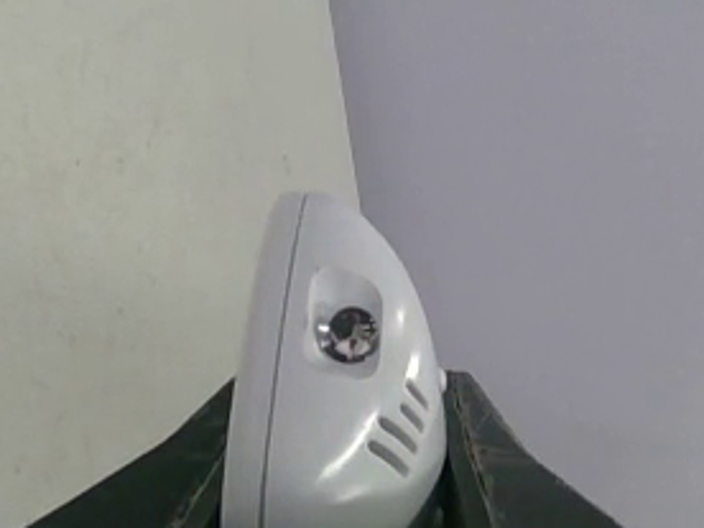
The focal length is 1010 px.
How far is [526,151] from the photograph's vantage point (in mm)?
862

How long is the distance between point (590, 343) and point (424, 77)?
275mm

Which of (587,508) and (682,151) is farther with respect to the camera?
(682,151)

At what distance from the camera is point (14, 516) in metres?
0.339

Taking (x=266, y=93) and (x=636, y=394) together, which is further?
(x=636, y=394)

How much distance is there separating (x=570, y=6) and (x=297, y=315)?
2.699 feet

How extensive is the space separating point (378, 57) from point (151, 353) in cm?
52.1

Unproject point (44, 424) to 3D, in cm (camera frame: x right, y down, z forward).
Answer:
(-11.1, 5.8, 36.6)

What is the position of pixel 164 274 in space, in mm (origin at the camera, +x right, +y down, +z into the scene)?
(-89, 5, 483)

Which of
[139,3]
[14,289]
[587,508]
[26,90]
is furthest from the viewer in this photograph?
[139,3]

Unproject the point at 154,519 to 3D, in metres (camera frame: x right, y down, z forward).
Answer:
(-0.017, 0.022, 0.089)

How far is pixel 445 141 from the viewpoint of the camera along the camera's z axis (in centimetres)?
88.4

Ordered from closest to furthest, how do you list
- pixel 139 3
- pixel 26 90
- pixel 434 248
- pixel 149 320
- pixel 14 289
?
1. pixel 14 289
2. pixel 26 90
3. pixel 149 320
4. pixel 139 3
5. pixel 434 248

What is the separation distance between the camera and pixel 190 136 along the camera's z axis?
1.771 feet

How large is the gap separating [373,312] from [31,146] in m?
0.323

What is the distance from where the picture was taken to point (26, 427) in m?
0.356

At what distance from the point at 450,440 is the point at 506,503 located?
21 mm

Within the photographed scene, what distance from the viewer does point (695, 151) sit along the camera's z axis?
2.692 ft

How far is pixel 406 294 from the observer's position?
104 mm

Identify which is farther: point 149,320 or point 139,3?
point 139,3

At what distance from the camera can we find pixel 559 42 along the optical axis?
86.2 centimetres

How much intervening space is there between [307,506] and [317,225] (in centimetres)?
3.0

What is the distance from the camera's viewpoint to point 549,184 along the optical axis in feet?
2.802
